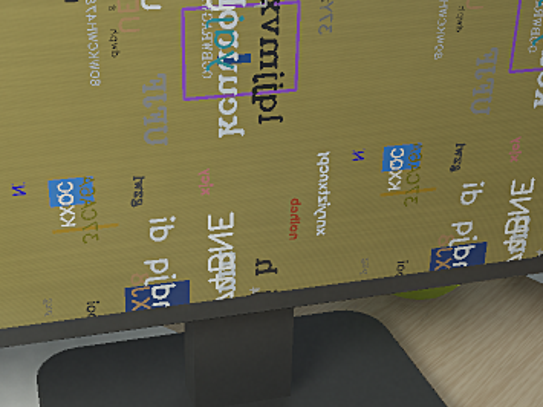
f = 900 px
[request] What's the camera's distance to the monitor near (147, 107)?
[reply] 39.8 cm
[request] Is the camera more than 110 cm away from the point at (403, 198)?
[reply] no
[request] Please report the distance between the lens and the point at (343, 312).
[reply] 58.7 cm
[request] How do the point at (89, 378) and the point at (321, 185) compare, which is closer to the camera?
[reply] the point at (321, 185)
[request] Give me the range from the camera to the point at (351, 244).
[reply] 46.3 cm
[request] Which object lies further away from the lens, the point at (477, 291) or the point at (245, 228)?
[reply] the point at (477, 291)
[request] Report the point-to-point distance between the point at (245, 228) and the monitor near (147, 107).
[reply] 8.1 cm
